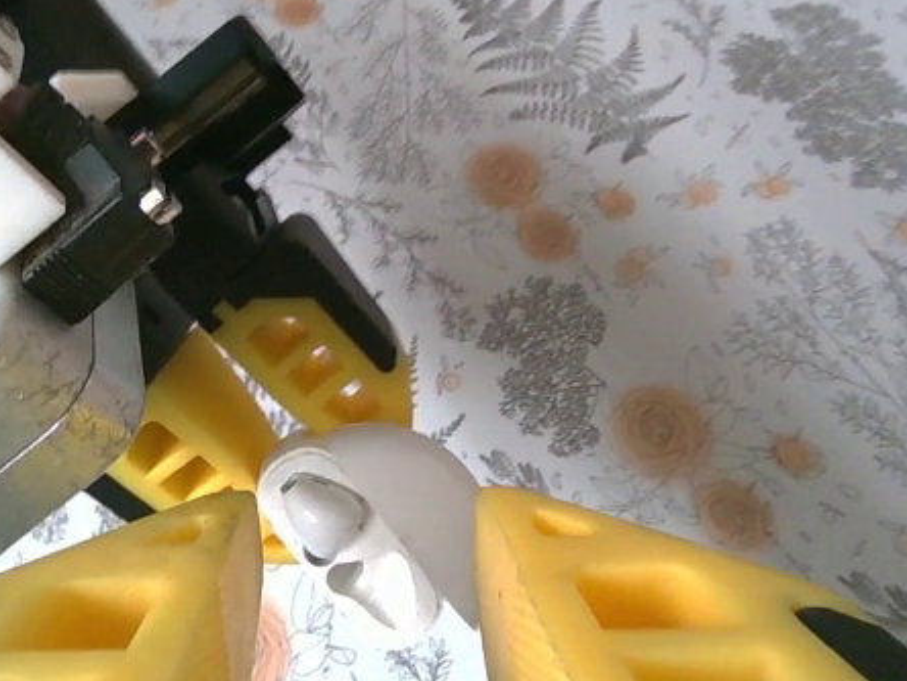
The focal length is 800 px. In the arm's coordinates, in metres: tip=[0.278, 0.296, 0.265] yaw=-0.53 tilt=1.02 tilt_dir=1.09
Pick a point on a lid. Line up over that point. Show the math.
Lid: pixel (366, 504)
Where the gripper would land: (398, 619)
Offset right in the picture ~ -0.004 m
Offset up in the picture ~ 0.019 m
Picture right, in the arm's axes = (cos(yaw), sin(yaw)) = (cos(-0.53), sin(-0.53)) = (0.863, -0.506)
Picture up, in the arm's axes = (-sin(yaw), cos(yaw)) = (0.506, 0.863)
Move = offset right * picture right + offset up * picture up = -0.004 * (0.863, -0.506) + 0.019 * (0.506, 0.863) = (0.006, 0.018) m
New position = tip + move = (0.278, 0.296) + (0.006, 0.018) = (0.284, 0.314) m
Length of the move = sqrt(0.006**2 + 0.018**2) = 0.019 m
Lined up to begin with (within 0.02 m)? 0.019 < 0.02, so yes
